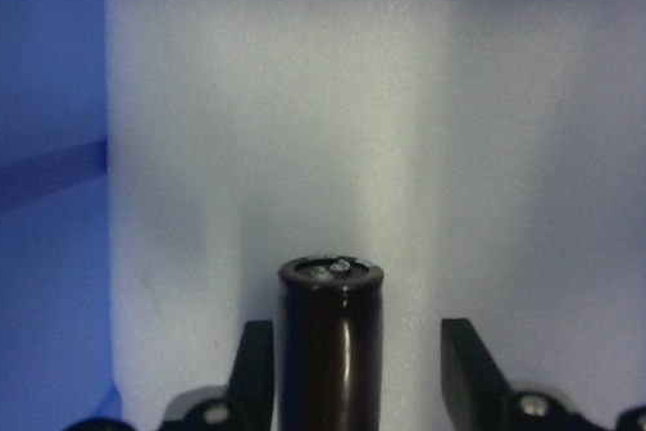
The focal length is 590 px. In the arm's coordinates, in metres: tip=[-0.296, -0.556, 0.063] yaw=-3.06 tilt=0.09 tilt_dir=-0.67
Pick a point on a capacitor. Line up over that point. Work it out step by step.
Capacitor: at (330, 294)
Spot straight below the gripper: (356, 351)
Gap right in the picture ≈ -0.007 m
Gap up in the picture ≈ 0.017 m
Picture right, in the arm's axes = (cos(yaw), sin(yaw)) = (cos(-3.06), sin(-3.06)) = (-0.997, -0.082)
Picture up, in the arm's axes = (-sin(yaw), cos(yaw)) = (0.082, -0.997)
Move = gap right * picture right + gap up * picture up = -0.007 * (-0.997, -0.082) + 0.017 * (0.082, -0.997) = (0.008, -0.016) m
Goal = tip + move = (-0.296, -0.556) + (0.008, -0.016) = (-0.288, -0.572) m
Distance to move = sqrt(0.008^2 + (-0.016)^2) = 0.018 m
Already lined up (within 0.02 m)? 0.018 < 0.02, so yes
